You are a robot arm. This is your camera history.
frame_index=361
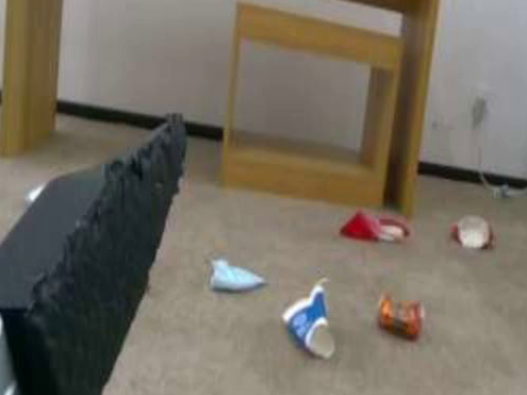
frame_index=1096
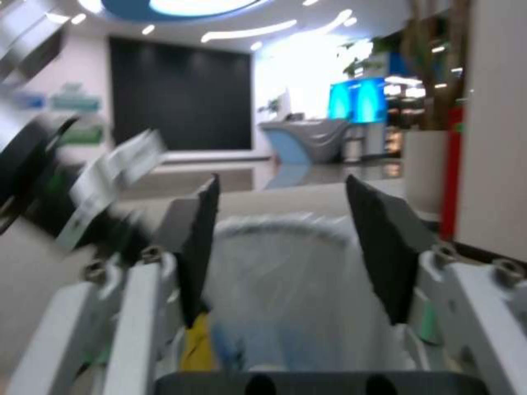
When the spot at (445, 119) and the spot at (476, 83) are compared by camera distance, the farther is the spot at (445, 119).
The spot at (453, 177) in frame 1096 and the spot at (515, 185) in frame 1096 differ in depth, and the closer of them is the spot at (515, 185) in frame 1096.
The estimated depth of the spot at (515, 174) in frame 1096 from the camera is 1.07 m.
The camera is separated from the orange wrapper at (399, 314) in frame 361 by 1.06 m.
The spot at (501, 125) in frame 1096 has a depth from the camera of 1.11 m.
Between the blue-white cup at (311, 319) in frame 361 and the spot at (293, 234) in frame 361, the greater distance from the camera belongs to the spot at (293, 234) in frame 361.
